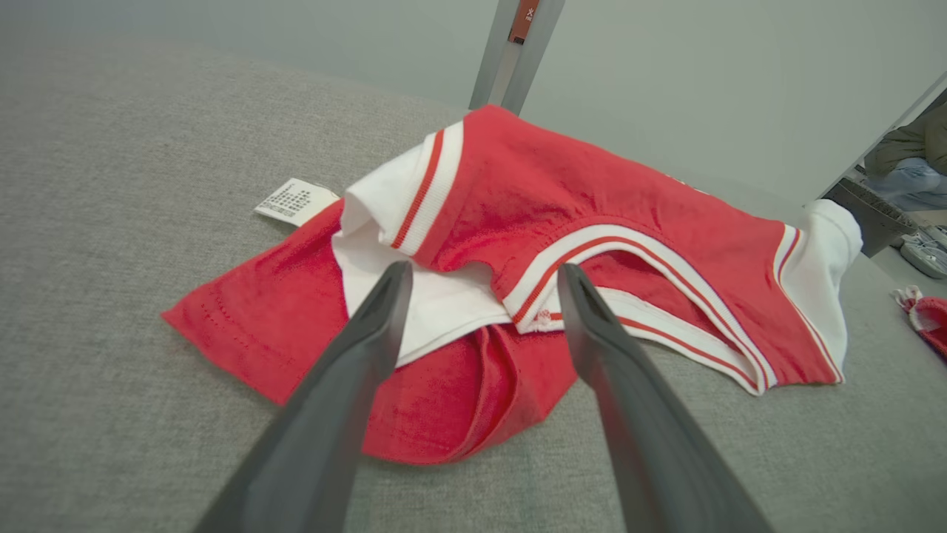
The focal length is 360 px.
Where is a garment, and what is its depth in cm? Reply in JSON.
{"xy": [591, 223], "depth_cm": 18.9}
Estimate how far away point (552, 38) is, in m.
0.598
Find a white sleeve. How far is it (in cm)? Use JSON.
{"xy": [436, 296], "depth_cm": 15.3}
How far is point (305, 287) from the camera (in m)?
0.148
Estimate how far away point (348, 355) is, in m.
0.072
